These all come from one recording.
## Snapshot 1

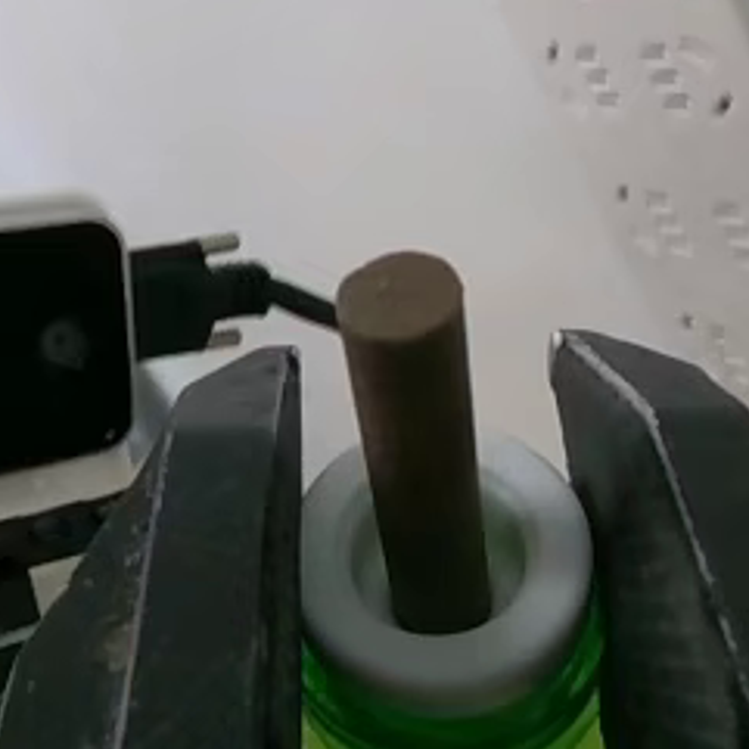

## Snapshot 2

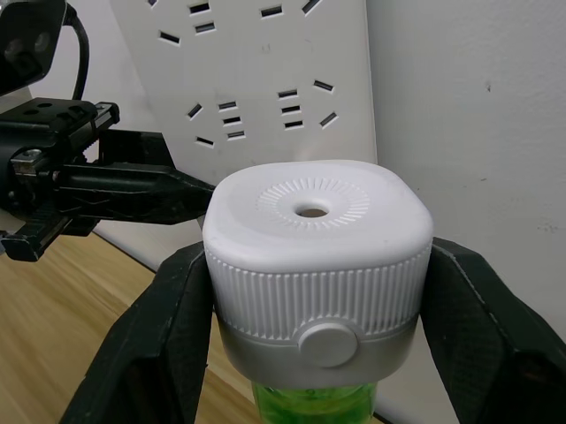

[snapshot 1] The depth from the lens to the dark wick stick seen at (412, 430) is 7.8 centimeters.
